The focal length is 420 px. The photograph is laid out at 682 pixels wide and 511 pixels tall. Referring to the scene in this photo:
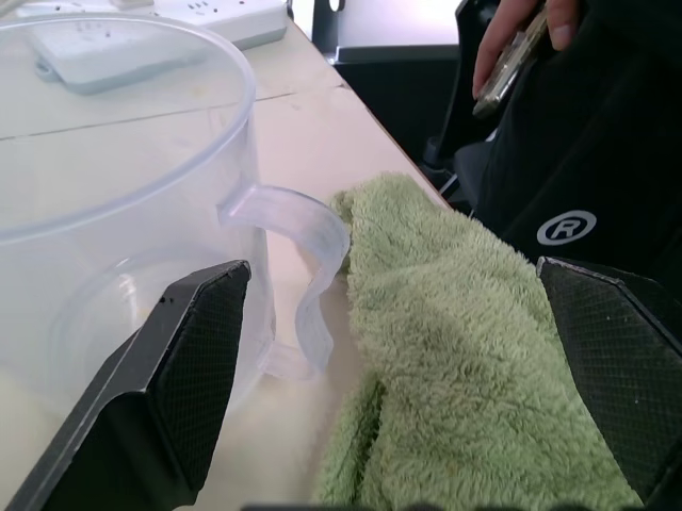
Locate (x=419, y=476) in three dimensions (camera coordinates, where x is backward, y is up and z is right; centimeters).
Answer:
(-12.0, -6.4, 2.3)

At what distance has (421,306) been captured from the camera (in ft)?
0.47

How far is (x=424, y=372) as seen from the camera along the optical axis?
0.13 meters

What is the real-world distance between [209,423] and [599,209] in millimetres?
363

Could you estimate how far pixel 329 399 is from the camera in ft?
0.54

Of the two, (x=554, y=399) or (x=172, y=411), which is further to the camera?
(x=554, y=399)

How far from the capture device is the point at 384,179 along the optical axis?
18.9 cm

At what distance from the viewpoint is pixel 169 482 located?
6.2 centimetres

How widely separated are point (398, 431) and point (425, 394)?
0.02 m

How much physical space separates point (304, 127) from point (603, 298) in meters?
0.24

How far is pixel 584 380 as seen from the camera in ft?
0.27

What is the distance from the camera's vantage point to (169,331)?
0.07m

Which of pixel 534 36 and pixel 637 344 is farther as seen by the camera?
pixel 534 36

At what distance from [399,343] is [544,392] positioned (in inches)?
1.72

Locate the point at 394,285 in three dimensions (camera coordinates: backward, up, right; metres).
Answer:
(-0.151, -0.011, 0.021)

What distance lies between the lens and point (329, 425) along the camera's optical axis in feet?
0.52

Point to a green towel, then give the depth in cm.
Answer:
(459, 394), 12.1 cm

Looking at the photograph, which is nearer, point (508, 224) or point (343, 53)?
point (508, 224)
